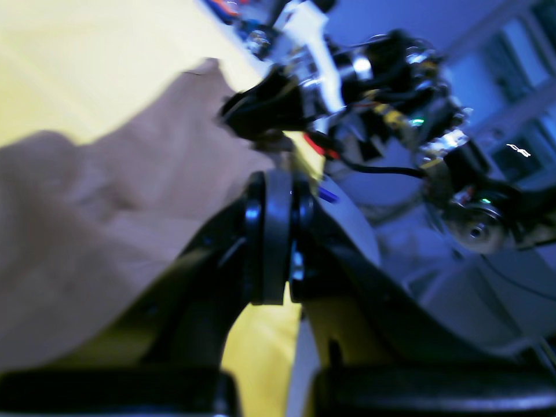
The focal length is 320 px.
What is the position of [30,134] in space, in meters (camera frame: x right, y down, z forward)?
(-0.154, -0.046, 0.192)

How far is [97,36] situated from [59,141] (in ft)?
0.489

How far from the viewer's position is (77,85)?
0.791ft

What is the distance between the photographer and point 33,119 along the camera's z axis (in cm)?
19.8

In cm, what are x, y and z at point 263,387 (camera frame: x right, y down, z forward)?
(-1.0, 11.8, 20.6)

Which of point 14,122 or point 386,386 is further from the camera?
point 14,122

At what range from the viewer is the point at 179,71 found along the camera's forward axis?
38.8 cm

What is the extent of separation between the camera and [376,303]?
0.064 m

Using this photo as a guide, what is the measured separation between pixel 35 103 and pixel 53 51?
0.209 ft

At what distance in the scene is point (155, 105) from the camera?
307 mm

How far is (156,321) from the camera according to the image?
5.8 cm

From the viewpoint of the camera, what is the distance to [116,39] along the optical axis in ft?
1.032

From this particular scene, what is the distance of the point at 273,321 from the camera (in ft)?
0.816

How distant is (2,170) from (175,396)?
0.198 metres

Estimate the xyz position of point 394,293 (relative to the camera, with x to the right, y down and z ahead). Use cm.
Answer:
(2.5, 1.8, 6.8)

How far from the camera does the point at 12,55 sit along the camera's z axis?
208 millimetres

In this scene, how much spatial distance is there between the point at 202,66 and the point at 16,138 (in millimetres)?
309

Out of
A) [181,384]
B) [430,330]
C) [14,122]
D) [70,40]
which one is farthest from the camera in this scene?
[70,40]

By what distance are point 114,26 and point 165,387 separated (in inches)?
15.40

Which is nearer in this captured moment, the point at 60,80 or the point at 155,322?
the point at 155,322

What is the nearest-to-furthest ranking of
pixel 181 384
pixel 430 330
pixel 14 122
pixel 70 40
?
pixel 181 384
pixel 430 330
pixel 14 122
pixel 70 40

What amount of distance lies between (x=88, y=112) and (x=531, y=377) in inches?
11.02

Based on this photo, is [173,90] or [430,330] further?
[173,90]
